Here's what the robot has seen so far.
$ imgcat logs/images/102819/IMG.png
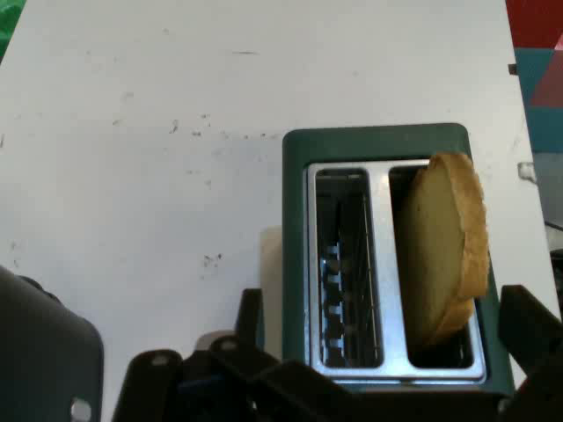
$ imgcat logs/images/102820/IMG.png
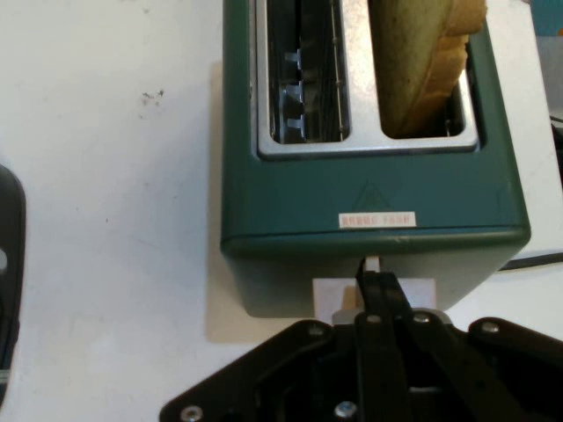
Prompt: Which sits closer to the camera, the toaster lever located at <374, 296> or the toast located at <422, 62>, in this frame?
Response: The toaster lever

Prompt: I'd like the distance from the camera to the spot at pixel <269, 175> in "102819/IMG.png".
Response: 0.548 m

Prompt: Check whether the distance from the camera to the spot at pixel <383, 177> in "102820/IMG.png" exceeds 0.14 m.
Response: Yep

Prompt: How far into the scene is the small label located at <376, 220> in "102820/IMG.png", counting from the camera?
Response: 0.213 m

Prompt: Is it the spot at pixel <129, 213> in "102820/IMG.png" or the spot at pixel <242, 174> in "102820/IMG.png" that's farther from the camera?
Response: The spot at pixel <129, 213> in "102820/IMG.png"

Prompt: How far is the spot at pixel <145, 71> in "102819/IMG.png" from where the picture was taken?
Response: 0.630 m

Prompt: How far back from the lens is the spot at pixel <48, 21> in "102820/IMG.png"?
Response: 0.464 m

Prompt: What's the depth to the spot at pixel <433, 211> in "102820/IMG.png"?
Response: 0.213 m

